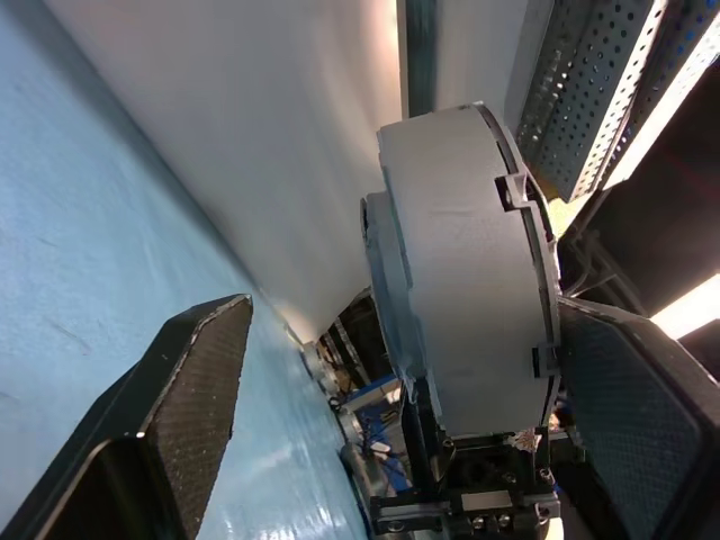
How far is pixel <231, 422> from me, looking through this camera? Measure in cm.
9.1
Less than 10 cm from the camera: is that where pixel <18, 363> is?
No.
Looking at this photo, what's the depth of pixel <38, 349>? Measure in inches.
8.8
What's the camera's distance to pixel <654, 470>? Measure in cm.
6.6
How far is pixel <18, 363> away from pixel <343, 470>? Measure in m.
0.790
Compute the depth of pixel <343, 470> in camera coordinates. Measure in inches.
35.3
